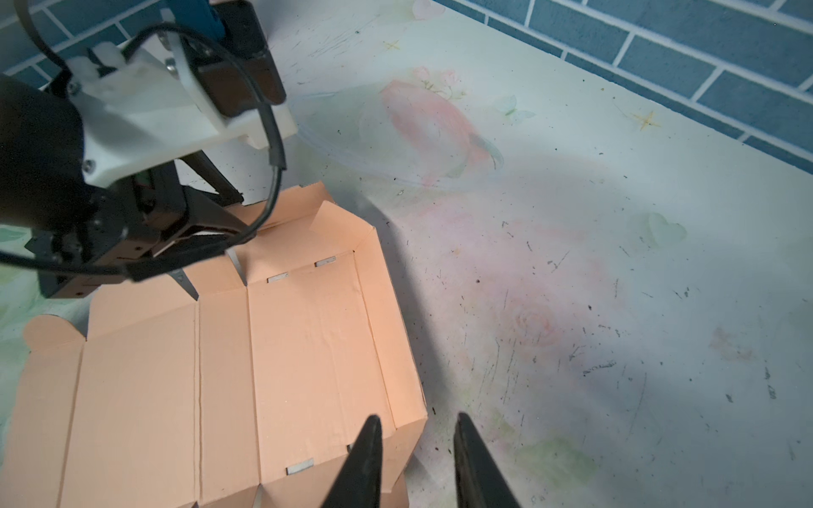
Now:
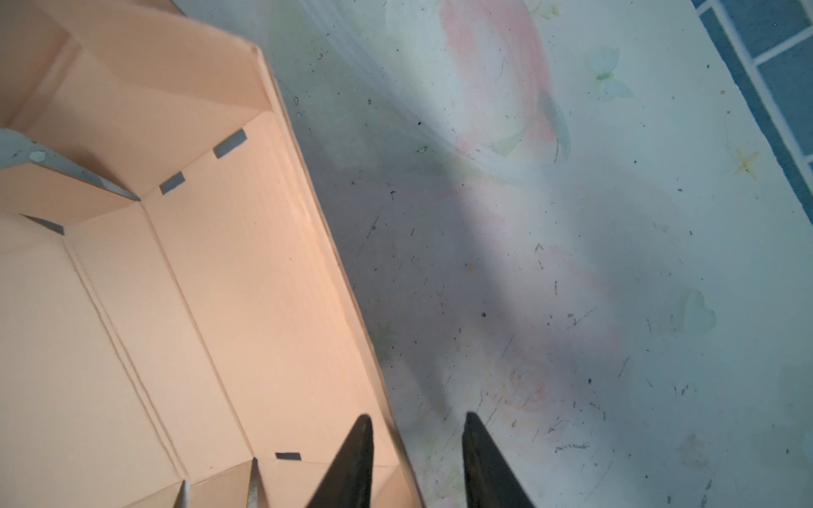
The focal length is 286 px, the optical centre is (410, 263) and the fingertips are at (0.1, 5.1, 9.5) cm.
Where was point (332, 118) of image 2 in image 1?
[340, 194]
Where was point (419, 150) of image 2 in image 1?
[399, 193]
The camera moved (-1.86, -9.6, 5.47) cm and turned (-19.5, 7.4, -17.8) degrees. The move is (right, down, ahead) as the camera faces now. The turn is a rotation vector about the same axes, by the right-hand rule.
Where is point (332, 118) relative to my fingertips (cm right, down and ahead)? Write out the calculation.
Match in image 1: (340, 194)
Lens distortion: small
With the camera's turn undone = (340, 194) rotated by (19.5, -7.4, 17.8) degrees = (331, 42)
Disparity in y = 42 - 118 = -76 px
Pixels from centre = 42 - 263 = -221 px
Depth = (focal length × move down - pixels from centre × move ahead) / disparity = (286 × (-9.6) - (-221) × 5.47) / (-76) = (-2745.6 - (-1208.87)) / (-76) = -1536.73 / (-76) = 20.2 cm
Right of the camera ≈ -5.6 cm
Down from the camera ≈ -9.6 cm
Offset = (right, down, depth) - fingertips = (-5.6, -9.6, 20.2) - (0.1, 5.1, 9.5) = (-5.7, -14.7, 10.7) cm
Between the fingers? no
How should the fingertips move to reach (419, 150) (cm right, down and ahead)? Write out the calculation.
Match in image 1: (399, 193)
Lens distortion: small
With the camera's turn undone = (399, 193) rotated by (19.5, -7.4, 17.8) degrees = (400, 69)
Disparity in y = 69 - 150 = -81 px
Pixels from centre = 69 - 263 = -194 px
Depth = (focal length × move down - pixels from centre × move ahead) / disparity = (286 × (-9.6) - (-194) × 5.47) / (-81) = (-2745.6 - (-1061.18)) / (-81) = -1684.42 / (-81) = 20.8 cm
Right of the camera ≈ 0.7 cm
Down from the camera ≈ -7.7 cm
Offset = (right, down, depth) - fingertips = (0.7, -7.7, 20.8) - (0.1, 5.1, 9.5) = (0.6, -12.8, 11.3) cm
Between the fingers? no
